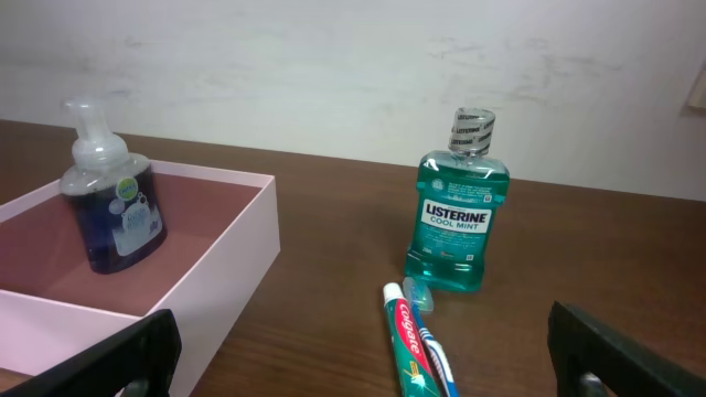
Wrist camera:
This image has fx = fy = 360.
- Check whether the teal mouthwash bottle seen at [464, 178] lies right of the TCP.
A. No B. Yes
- B. Yes
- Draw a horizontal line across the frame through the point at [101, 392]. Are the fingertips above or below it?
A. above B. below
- A. above
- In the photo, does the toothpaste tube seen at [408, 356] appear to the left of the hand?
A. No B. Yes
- A. No
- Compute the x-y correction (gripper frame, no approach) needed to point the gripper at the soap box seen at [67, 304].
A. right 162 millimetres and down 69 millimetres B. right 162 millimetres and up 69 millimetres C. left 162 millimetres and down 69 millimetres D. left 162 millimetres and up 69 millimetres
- C. left 162 millimetres and down 69 millimetres
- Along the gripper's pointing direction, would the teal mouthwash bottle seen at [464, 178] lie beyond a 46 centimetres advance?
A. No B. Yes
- A. No
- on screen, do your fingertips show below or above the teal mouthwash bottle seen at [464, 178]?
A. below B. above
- A. below
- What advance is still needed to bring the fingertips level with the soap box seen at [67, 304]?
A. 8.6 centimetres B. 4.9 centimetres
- A. 8.6 centimetres
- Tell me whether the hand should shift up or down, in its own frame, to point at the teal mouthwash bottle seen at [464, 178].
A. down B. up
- A. down
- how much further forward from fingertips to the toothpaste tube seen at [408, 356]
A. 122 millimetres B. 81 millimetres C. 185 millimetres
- A. 122 millimetres
